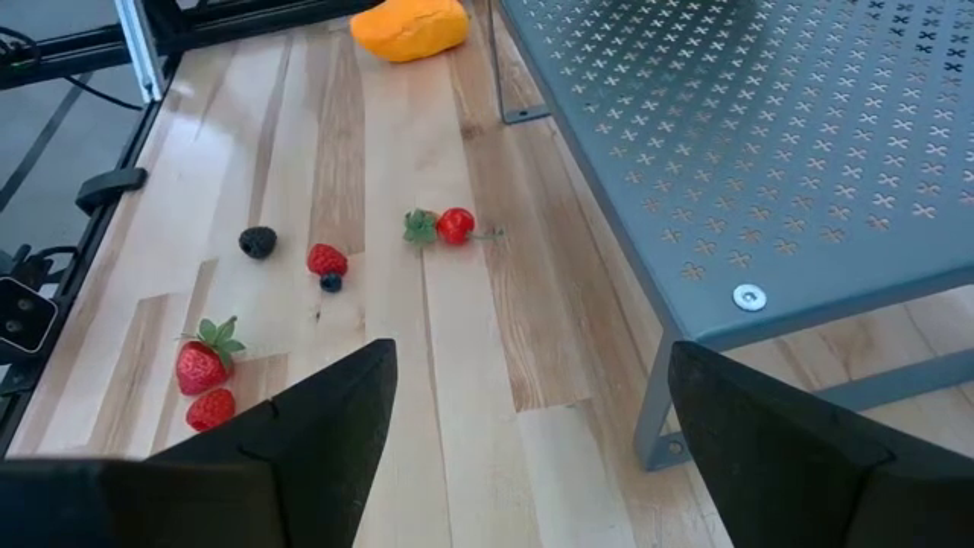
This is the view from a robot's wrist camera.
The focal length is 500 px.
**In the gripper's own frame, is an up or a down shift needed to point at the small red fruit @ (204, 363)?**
Down

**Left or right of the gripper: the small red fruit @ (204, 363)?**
Left

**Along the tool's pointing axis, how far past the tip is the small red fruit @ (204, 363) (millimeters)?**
Approx. 165 millimeters

